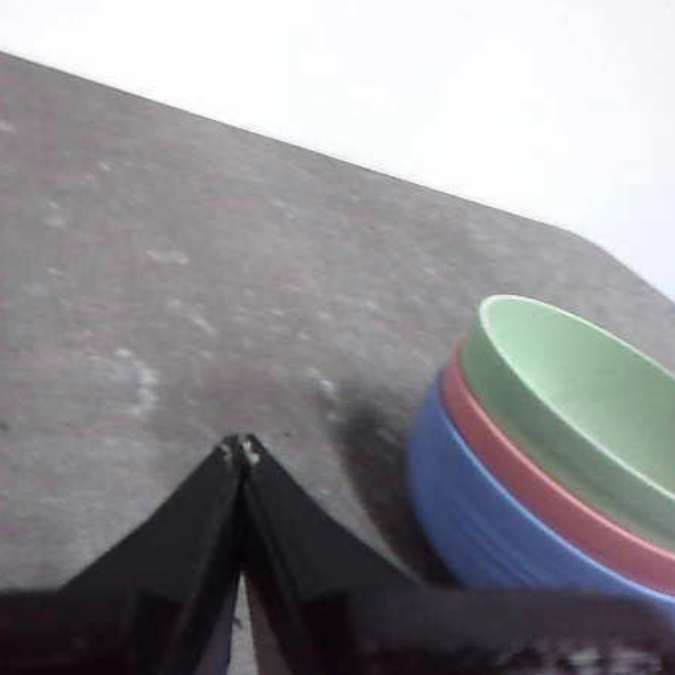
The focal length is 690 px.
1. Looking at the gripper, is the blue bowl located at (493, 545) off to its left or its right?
right
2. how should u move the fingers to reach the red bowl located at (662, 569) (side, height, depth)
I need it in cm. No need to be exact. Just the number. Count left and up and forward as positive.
(-15, -10, 8)
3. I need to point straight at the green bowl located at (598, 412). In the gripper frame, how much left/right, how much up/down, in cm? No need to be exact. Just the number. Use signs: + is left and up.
(-19, -10)
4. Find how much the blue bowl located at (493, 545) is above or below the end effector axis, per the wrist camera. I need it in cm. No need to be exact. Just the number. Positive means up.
-11
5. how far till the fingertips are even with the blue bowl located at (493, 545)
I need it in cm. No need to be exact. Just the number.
11
